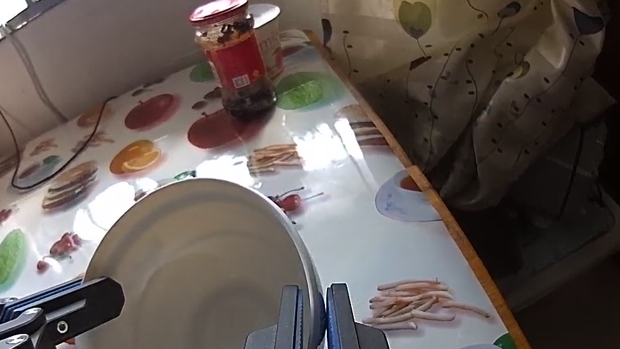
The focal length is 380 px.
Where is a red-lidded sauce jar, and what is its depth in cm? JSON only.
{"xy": [222, 23], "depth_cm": 35.6}
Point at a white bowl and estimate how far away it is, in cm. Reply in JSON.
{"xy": [202, 257], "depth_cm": 15.6}
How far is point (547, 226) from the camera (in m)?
0.582
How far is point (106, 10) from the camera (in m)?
0.516
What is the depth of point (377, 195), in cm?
31.4
